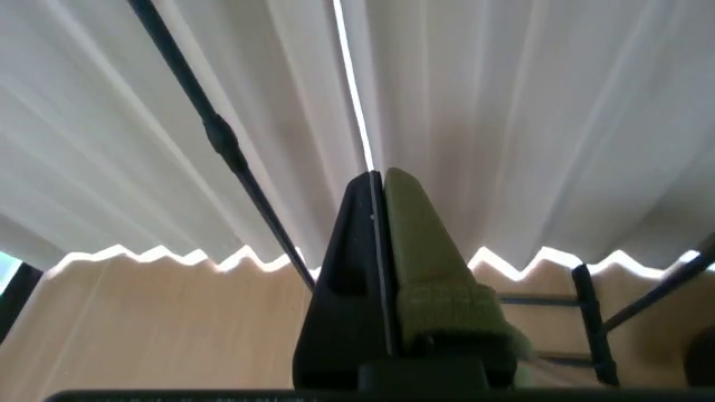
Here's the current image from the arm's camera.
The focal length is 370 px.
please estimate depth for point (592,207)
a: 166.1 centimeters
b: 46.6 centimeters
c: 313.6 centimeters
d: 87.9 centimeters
d
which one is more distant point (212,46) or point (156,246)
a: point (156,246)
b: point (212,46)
a
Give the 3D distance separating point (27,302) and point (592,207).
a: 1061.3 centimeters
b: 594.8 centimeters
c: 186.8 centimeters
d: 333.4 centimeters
c
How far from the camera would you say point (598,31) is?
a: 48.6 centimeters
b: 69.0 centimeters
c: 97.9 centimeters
a
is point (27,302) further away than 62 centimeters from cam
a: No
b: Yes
b
